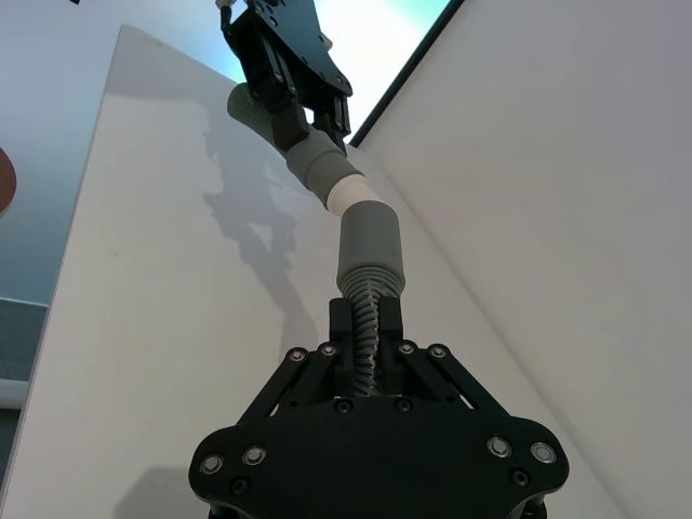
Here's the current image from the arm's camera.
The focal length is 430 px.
the spot at [665, 476] observed depth: 46.2 cm
less depth (the spot at [378, 132] vs the spot at [183, 216]): the spot at [183, 216]
closer: the spot at [636, 66] or the spot at [323, 324]: the spot at [323, 324]
